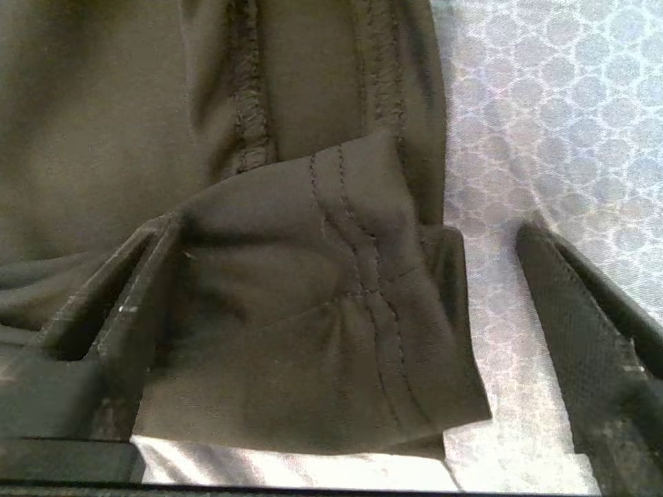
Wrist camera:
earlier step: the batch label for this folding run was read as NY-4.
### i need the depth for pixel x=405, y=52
Roughly 3.9 in.

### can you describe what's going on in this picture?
a dark, brownish-olive piece of fabric with stitched seams lies crumpled and partly folded over on a pale patterned surface. dark, blurry gripper fingers reach in from the left and right sides.

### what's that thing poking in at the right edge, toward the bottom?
it looks like one of the gripper's dark fingers, a bit blurry.

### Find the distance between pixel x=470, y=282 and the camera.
Roughly 4.5 in.

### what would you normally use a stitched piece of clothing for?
it's normally worn on the body to cover it and keep it warm.

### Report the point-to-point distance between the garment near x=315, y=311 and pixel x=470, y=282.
Roughly 1.6 in.

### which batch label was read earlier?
it was NY-4

